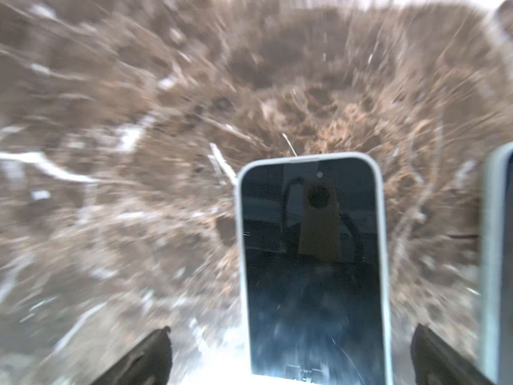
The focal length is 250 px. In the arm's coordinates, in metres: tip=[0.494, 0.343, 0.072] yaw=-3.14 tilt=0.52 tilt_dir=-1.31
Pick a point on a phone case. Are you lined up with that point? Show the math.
Phone case: pixel (387, 327)
Where the gripper would land: (299, 301)
Offset right in the picture ≈ 0.047 m
Offset up in the picture ≈ -0.011 m
Picture right, in the arm's axes = (cos(yaw), sin(yaw)) = (cos(-3.14), sin(-3.14)) = (-1.000, -0.002)
Picture up, in the arm's axes = (-sin(yaw), cos(yaw)) = (0.002, -1.000)
Move = offset right * picture right + offset up * picture up = 0.047 * (-1.000, -0.002) + (-0.011) * (0.002, -1.000) = (-0.047, 0.011) m
Goal = tip + move = (0.494, 0.343) + (-0.047, 0.011) = (0.447, 0.354) m
Distance to move = sqrt((-0.047)^2 + 0.011^2) = 0.048 m
Lined up (within 0.02 m)? 0.048 >= 0.02, so no
